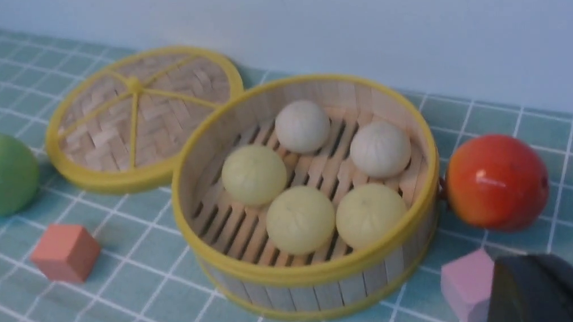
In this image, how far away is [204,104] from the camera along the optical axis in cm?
54.4

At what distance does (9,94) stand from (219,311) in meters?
0.46

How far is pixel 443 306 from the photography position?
1.258 feet

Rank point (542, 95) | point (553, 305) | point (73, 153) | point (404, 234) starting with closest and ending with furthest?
1. point (553, 305)
2. point (404, 234)
3. point (542, 95)
4. point (73, 153)

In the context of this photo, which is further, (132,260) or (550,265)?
(132,260)

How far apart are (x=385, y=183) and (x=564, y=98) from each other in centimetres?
20.5

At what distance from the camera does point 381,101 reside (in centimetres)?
47.7

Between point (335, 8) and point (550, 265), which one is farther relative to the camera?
point (335, 8)

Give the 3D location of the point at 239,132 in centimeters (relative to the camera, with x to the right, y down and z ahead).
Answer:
(-4.5, -2.7, 50.4)

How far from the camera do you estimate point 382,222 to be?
371mm

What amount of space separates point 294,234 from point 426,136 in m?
0.14

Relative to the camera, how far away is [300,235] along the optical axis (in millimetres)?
389

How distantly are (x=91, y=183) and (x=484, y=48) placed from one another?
0.40 meters

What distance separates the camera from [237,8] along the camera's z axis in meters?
0.57

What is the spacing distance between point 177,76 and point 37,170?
0.559 ft

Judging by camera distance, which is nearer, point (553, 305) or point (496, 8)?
point (553, 305)

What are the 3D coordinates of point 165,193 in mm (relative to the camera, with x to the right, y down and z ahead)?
(-119, 32, 517)

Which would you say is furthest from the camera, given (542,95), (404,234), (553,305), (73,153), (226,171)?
(73,153)

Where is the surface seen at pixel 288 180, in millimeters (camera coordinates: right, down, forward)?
(2, 18, 462)

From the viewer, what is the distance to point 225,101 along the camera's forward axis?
548 millimetres

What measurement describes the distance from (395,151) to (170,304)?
0.23 meters

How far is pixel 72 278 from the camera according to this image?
0.46 m

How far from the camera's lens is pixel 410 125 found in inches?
17.72
